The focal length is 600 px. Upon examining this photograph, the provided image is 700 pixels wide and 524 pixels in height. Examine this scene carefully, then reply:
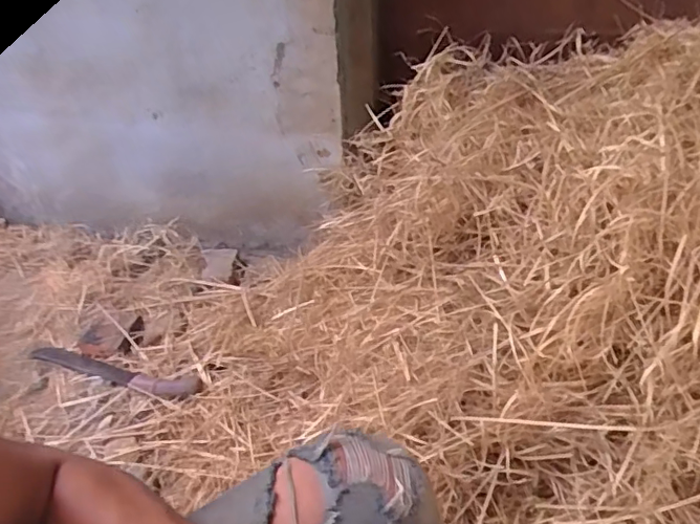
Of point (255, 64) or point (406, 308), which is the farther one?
point (255, 64)

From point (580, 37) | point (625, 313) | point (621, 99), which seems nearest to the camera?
point (625, 313)

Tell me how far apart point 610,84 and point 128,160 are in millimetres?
1031

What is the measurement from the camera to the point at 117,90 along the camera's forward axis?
4.124 feet

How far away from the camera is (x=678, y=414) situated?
68.9cm

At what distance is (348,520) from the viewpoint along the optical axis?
1.249ft

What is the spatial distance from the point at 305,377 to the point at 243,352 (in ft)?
0.51

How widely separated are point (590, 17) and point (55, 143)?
1171 mm

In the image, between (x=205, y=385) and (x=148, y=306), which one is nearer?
(x=205, y=385)

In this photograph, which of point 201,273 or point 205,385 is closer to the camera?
point 205,385

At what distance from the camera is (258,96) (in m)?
1.20

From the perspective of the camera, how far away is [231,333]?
3.644 ft

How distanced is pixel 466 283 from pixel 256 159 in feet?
2.07

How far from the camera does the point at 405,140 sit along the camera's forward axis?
1078mm

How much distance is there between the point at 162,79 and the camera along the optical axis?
1.19m

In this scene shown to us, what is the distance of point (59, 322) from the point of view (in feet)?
4.20

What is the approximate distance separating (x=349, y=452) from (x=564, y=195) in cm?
48.1

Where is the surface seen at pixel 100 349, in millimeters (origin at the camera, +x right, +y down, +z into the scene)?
(-494, 173, 1184)

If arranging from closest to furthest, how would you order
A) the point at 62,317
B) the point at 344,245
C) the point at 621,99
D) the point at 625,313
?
the point at 625,313 → the point at 621,99 → the point at 344,245 → the point at 62,317

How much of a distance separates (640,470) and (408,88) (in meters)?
0.69

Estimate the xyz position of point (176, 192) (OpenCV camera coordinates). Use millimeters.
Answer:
(-405, -163, 1397)

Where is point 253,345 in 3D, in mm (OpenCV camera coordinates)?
(-174, 149, 1073)

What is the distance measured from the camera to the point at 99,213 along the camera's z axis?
1.51 meters
